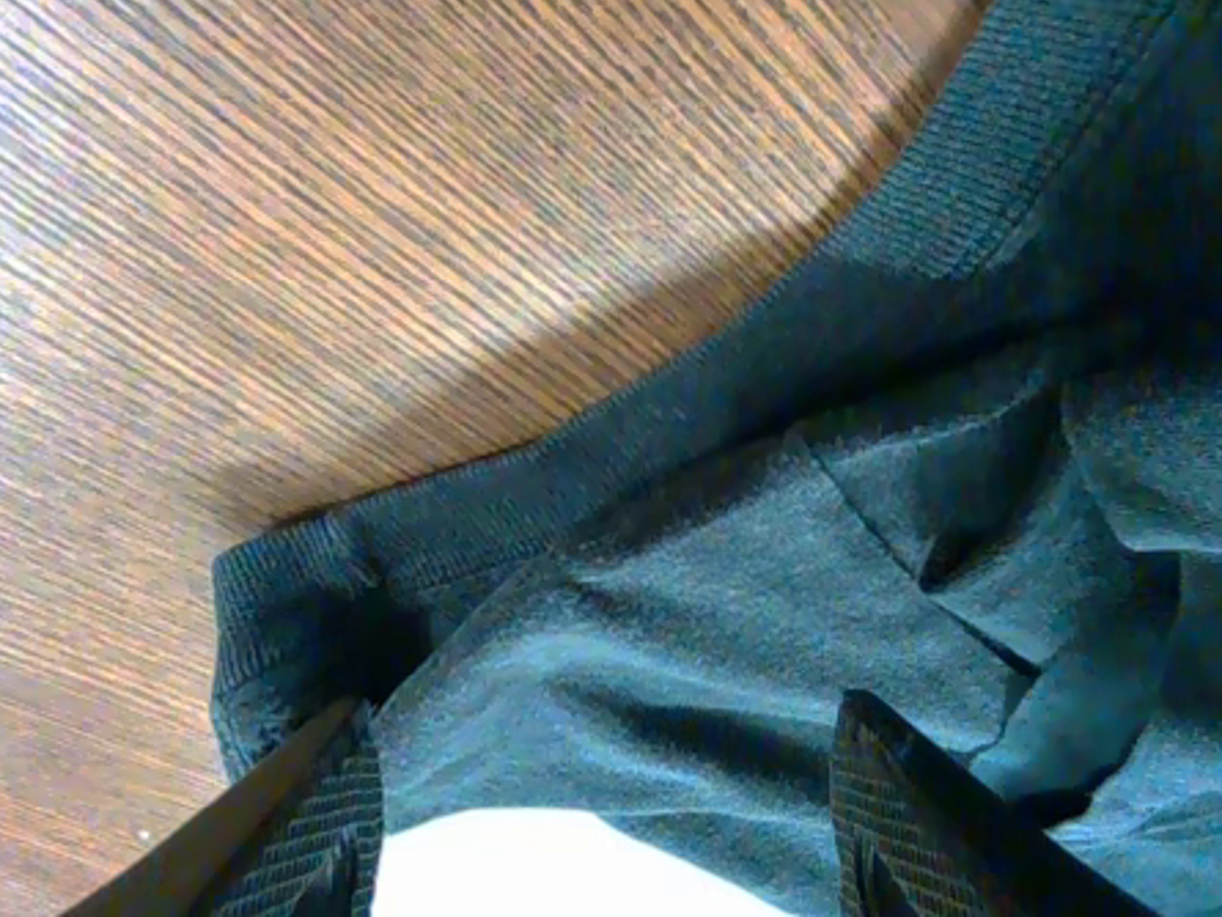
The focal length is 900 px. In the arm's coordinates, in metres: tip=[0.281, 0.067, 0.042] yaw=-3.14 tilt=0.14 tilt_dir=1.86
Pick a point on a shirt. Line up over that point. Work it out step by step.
Shirt: pixel (1050, 561)
Going straight down, the gripper lands at: (594, 458)
Gap right in the picture ≈ 0.069 m
Gap up in the picture ≈ -0.011 m
Picture right, in the arm's axes = (cos(yaw), sin(yaw)) = (cos(-3.14), sin(-3.14)) = (-1.000, -0.002)
Picture up, in the arm's axes = (-sin(yaw), cos(yaw)) = (0.002, -1.000)
Move = gap right × picture right + gap up × picture up = 0.069 × (-1.000, -0.002) + (-0.011) × (0.002, -1.000) = (-0.069, 0.011) m
New position = tip + move = (0.281, 0.067) + (-0.069, 0.011) = (0.212, 0.078) m
Distance to move = √((-0.069)² + 0.011²) = 0.070 m
Lined up before moving (within 0.02 m)? 0.070 ≥ 0.02, so no
